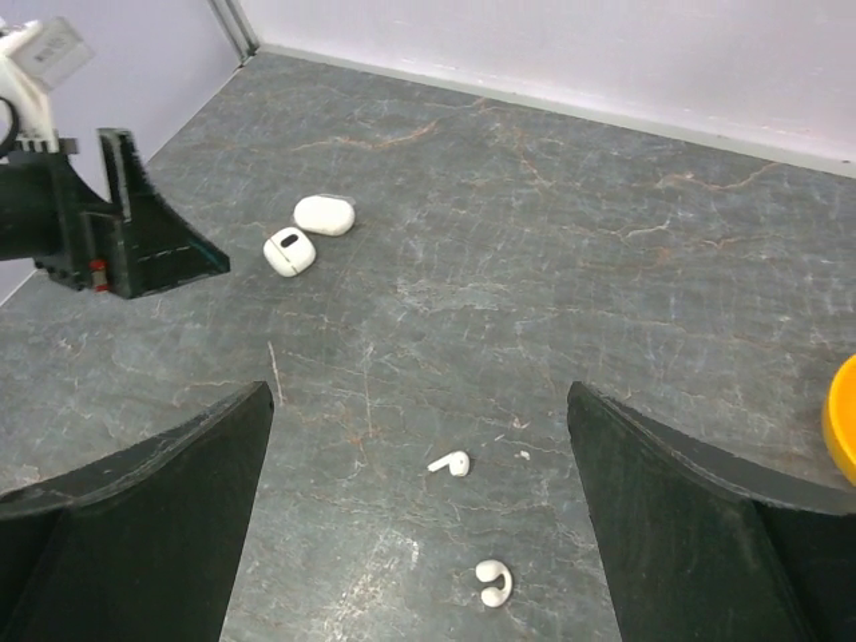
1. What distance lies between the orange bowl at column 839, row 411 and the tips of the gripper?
30.3 cm
